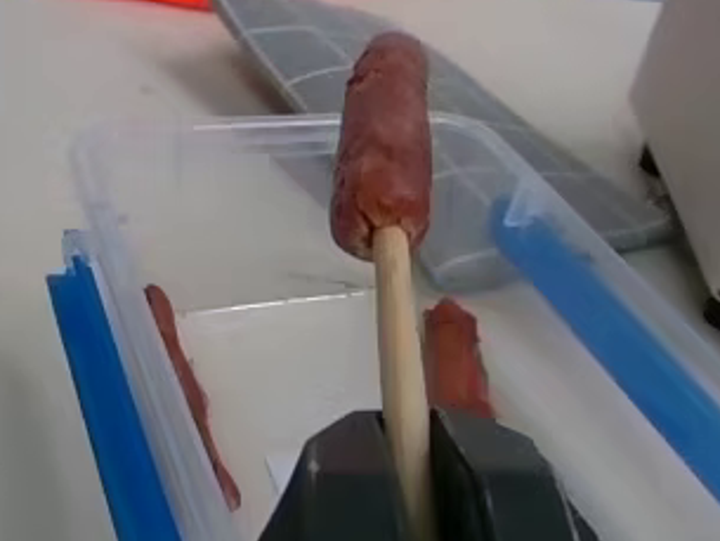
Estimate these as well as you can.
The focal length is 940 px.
Operator: What is the distance between the camera and the point at (511, 109), in mm? A rough figure will do. Format: JSON
Robot: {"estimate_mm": 434}
Operator: How far back from the lens is the point at (362, 171), in mm? A rough figure will do. Format: JSON
Robot: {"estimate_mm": 131}
Operator: Determine whether the point at (468, 450) is positioned farther from the camera than the point at (511, 421). Format: JSON
Robot: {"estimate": false}
Operator: How far off is the point at (567, 388) from whoever took this picture, in mm? A rough figure will do. Format: JSON
Robot: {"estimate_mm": 273}
Operator: Give me the direct distance from the point at (567, 388) to the point at (411, 171). I need it in mm. A rough figure will do. Format: JSON
Robot: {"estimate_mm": 158}
Operator: Checking: how far is the point at (411, 171) from my camera right now, in mm? A rough figure will do. Format: JSON
Robot: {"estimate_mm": 133}
